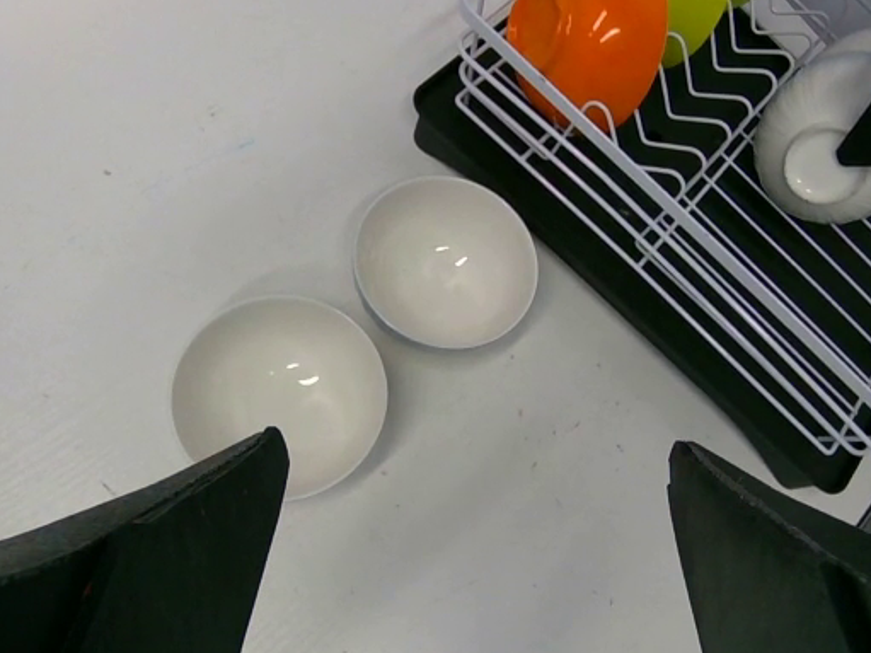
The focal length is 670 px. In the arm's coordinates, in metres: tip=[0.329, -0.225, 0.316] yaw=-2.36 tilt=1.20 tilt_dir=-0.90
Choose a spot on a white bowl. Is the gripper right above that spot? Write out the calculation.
White bowl: pixel (445, 266)
Going straight down, the gripper lands at: (368, 535)
Offset right in the image ≈ 0.038 m
Offset up in the image ≈ 0.178 m
Image right, in the arm's axes = (cos(yaw), sin(yaw)) = (cos(-2.36), sin(-2.36)) = (-0.710, -0.704)
Image up, in the arm's axes = (-sin(yaw), cos(yaw)) = (0.704, -0.710)
Move = offset right × image right + offset up × image up = 0.038 × (-0.710, -0.704) + 0.178 × (0.704, -0.710) = (0.098, -0.153) m
New position = tip + move = (0.329, -0.225) + (0.098, -0.153) = (0.427, -0.378) m
Distance to move = √(0.098² + (-0.153)²) = 0.182 m
Lined up (within 0.02 m)? 0.182 ≥ 0.02, so no
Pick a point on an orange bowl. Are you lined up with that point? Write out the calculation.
Orange bowl: pixel (590, 17)
Going straight down, the gripper lands at: (368, 535)
Offset right in the image ≈ 0.094 m
Offset up in the image ≈ 0.283 m
Image right, in the arm's axes = (cos(yaw), sin(yaw)) = (cos(-2.36), sin(-2.36)) = (-0.710, -0.704)
Image up, in the arm's axes = (-sin(yaw), cos(yaw)) = (0.704, -0.710)
Move = offset right × image right + offset up × image up = 0.094 × (-0.710, -0.704) + 0.283 × (0.704, -0.710) = (0.132, -0.267) m
New position = tip + move = (0.329, -0.225) + (0.132, -0.267) = (0.461, -0.492) m
Distance to move = √(0.132² + (-0.267)²) = 0.298 m
Lined up (within 0.02 m)? 0.298 ≥ 0.02, so no
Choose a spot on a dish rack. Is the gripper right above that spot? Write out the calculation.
Dish rack: pixel (820, 316)
Going straight down, the gripper lands at: (368, 535)
Offset right in the image ≈ 0.319 m
Offset up in the image ≈ 0.165 m
Image right, in the arm's axes = (cos(yaw), sin(yaw)) = (cos(-2.36), sin(-2.36)) = (-0.710, -0.704)
Image up, in the arm's axes = (-sin(yaw), cos(yaw)) = (0.704, -0.710)
Move = offset right × image right + offset up × image up = 0.319 × (-0.710, -0.704) + 0.165 × (0.704, -0.710) = (-0.110, -0.342) m
New position = tip + move = (0.329, -0.225) + (-0.110, -0.342) = (0.219, -0.567) m
Distance to move = √((-0.110)² + (-0.342)²) = 0.359 m
Lined up (within 0.02 m)? 0.359 ≥ 0.02, so no
